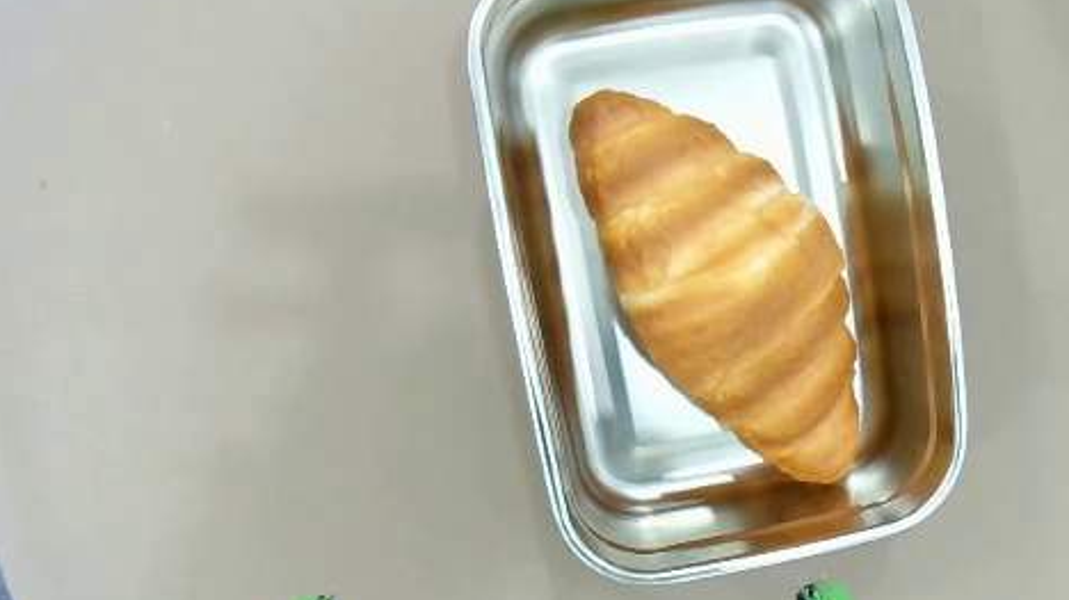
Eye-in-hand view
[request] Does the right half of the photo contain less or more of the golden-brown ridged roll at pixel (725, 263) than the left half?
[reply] more
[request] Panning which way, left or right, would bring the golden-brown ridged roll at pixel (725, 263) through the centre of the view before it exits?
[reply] right
